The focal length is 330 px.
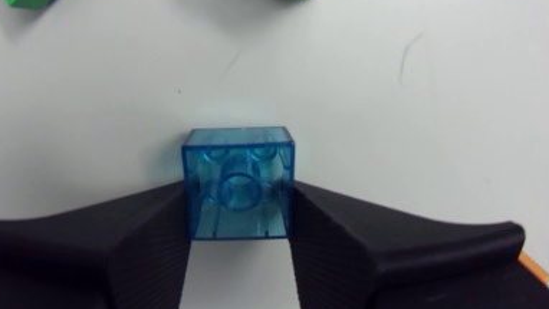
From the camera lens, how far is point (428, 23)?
0.345 ft

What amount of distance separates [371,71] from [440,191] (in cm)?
6.3

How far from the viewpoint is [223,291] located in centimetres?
13.5

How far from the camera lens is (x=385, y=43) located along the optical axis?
106 mm

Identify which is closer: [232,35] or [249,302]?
[232,35]

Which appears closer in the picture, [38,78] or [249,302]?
[38,78]

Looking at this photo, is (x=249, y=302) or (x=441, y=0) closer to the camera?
(x=441, y=0)

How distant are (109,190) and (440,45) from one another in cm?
13.9

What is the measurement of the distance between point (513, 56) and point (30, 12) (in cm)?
20.3

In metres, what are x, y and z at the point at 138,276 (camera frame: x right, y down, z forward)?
(-0.023, 0.023, 0.052)

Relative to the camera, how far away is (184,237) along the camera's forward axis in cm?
9.0

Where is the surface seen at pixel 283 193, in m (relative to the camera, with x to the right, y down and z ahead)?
(0.003, 0.011, 0.094)

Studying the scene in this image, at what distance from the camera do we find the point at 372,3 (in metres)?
0.101

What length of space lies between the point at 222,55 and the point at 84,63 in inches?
2.00

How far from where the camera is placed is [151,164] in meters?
0.113

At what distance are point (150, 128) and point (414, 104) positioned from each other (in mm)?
97

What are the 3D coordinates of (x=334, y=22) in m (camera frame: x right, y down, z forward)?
(0.021, -0.044, 0.102)

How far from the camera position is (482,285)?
41mm

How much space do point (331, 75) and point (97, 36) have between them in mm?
83

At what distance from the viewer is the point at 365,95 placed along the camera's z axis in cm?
11.2

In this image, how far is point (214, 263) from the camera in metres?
0.129
